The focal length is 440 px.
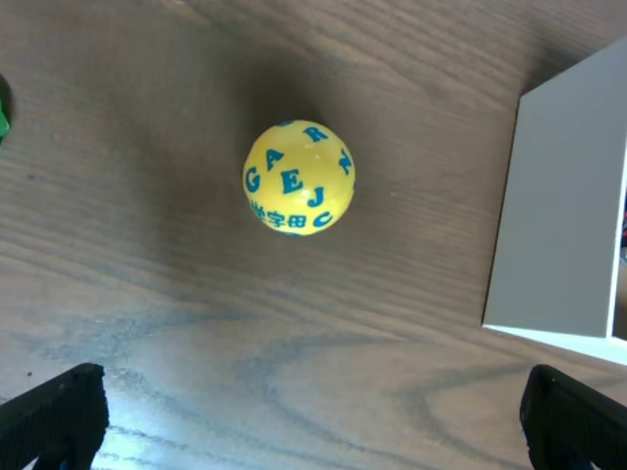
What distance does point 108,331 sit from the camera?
0.824ft

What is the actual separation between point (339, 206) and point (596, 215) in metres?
0.145

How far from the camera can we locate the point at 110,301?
0.831 ft

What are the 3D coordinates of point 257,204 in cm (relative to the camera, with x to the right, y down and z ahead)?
(-3.1, -1.7, 24.2)

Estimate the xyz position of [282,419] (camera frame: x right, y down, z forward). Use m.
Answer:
(-0.019, 0.116, 0.272)

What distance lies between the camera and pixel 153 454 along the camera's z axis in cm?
25.0

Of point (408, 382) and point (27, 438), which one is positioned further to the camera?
point (408, 382)

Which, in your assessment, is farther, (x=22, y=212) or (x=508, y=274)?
(x=508, y=274)

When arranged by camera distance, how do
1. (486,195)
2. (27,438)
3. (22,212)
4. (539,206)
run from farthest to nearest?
1. (486,195)
2. (539,206)
3. (22,212)
4. (27,438)

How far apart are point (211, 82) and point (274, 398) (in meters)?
0.207

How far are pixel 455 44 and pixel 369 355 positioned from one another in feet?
0.806

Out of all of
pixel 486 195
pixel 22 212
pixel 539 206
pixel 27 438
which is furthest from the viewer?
pixel 486 195

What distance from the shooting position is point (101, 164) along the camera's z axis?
10.27 inches

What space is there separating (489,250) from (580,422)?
10.51 inches

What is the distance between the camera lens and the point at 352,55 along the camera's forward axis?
31.6cm

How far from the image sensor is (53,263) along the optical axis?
247mm

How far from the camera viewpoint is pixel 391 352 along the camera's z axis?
0.297 meters

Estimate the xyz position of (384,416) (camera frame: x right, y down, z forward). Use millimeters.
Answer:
(47, 121, 290)

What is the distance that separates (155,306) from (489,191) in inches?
9.95

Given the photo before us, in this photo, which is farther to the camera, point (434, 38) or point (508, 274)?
point (434, 38)

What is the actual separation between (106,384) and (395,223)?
0.209 meters

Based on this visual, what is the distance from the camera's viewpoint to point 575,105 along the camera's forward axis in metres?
0.286

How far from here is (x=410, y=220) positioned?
0.312 metres
